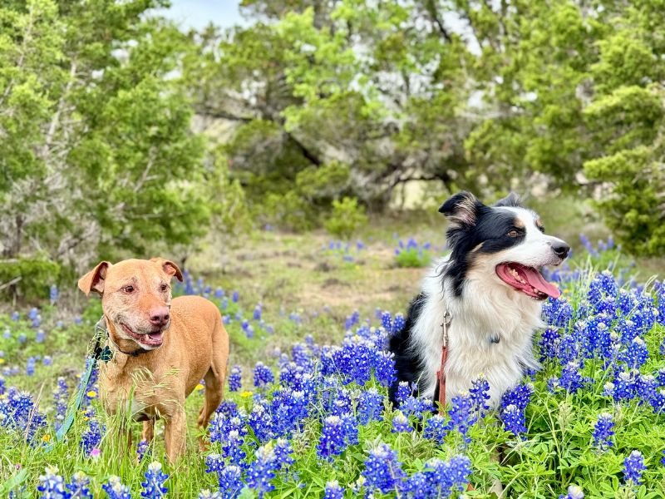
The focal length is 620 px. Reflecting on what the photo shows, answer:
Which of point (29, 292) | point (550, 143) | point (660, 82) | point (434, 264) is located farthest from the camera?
point (550, 143)

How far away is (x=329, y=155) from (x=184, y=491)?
650 inches

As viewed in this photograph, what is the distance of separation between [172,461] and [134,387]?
0.53 m

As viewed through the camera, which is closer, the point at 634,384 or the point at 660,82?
the point at 634,384

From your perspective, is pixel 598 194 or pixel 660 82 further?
pixel 598 194

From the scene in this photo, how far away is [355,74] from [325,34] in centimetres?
150

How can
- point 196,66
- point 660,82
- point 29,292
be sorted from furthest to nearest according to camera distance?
point 196,66 > point 660,82 > point 29,292

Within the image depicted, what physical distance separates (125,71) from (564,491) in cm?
828

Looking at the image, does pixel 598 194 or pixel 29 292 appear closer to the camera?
pixel 29 292

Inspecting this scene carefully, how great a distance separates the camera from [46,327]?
774cm

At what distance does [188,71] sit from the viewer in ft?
61.3

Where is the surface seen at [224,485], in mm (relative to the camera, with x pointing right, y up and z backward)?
(-431, -937, -2465)

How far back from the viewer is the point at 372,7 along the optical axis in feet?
62.7

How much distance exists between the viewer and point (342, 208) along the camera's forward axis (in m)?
16.4

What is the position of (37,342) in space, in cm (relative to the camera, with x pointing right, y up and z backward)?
(-335, -105, -705)

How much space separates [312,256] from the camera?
14.2 meters

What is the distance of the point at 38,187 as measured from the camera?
8055mm

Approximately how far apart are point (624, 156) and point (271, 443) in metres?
8.71

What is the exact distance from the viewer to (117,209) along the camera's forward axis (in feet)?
29.7

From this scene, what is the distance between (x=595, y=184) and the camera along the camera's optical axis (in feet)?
43.3

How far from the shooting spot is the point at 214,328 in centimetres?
465

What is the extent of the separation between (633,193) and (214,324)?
7.83 metres

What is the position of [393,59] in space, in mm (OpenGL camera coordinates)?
(1813, 5637, -18391)
